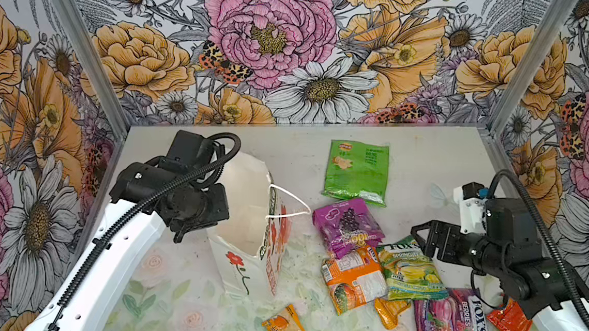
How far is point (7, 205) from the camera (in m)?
0.765
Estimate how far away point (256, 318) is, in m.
0.859
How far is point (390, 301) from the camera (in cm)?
86.4
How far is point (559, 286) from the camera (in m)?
0.507
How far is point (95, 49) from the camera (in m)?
1.041
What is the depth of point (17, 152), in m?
0.797
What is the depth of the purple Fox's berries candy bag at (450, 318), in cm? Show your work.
Endpoints: (414, 318), (487, 318)
True span ≈ 15.3 cm
Span in the image = 487 - 414 = 73 px
Focal length ≈ 390 px
Depth = focal length · true span / span in the image = 390 · 15.3 / 73 = 81.7 cm
